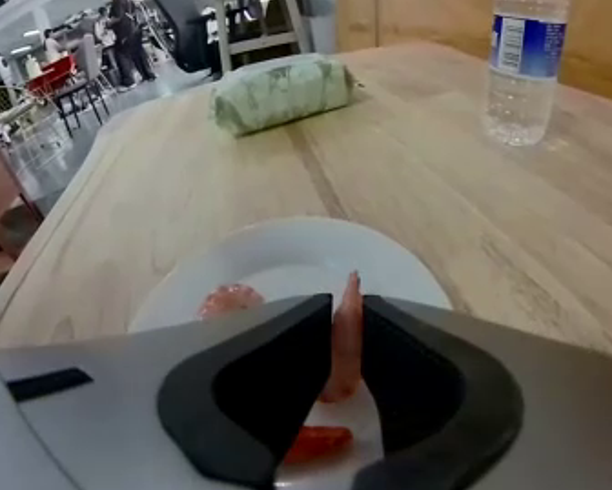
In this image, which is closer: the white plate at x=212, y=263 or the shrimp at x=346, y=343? the shrimp
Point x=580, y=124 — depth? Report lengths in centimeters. 18.6 centimeters
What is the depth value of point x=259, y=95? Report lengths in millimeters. 274 millimeters
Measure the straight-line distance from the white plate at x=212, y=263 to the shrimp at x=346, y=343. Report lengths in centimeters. 9.5 centimeters
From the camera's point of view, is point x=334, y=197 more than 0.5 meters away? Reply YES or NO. NO
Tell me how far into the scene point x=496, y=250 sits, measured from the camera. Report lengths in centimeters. 13.7 centimeters
